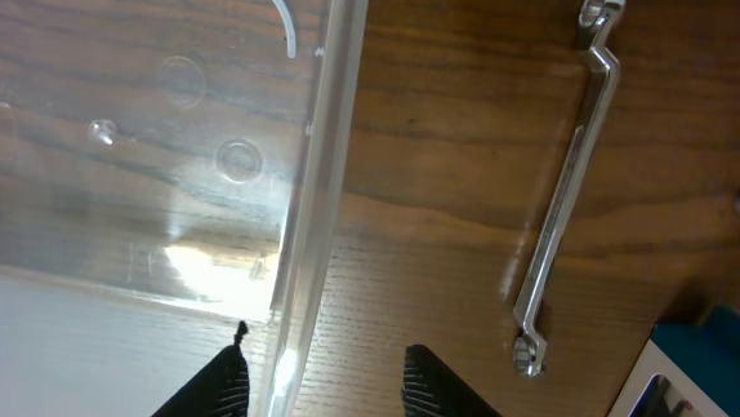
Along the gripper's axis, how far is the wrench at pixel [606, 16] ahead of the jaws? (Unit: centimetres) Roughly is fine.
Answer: 10 centimetres.
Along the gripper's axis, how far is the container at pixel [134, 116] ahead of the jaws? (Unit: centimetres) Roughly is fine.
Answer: 11 centimetres.
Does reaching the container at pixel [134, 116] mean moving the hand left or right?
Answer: Left.
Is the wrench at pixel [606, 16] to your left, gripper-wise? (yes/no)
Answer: No.
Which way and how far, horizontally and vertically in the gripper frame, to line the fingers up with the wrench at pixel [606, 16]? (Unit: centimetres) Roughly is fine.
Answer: Right 10 centimetres and up 8 centimetres.
